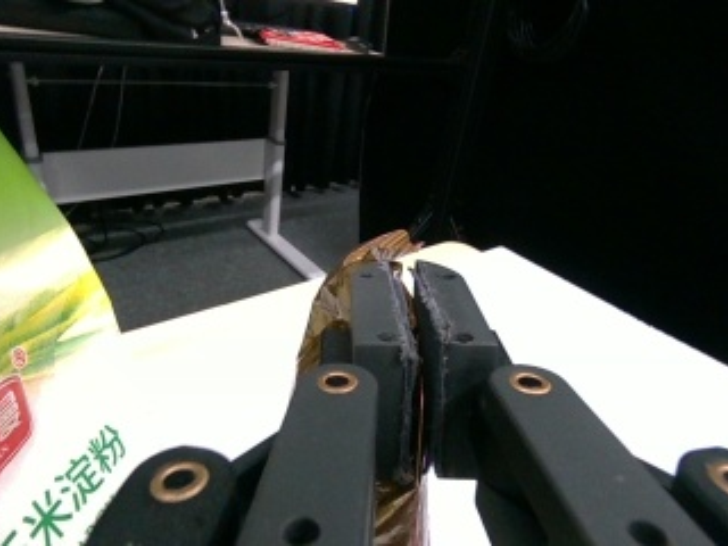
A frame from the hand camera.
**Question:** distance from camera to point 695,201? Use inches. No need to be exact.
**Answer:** About 43 inches from the camera.

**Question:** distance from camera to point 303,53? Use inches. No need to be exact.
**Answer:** About 42 inches from the camera.

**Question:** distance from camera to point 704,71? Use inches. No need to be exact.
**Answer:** About 41 inches from the camera.

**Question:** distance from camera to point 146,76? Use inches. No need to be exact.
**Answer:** About 62 inches from the camera.

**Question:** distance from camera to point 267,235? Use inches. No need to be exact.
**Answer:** About 73 inches from the camera.

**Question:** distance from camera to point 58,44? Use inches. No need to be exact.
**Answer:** About 31 inches from the camera.

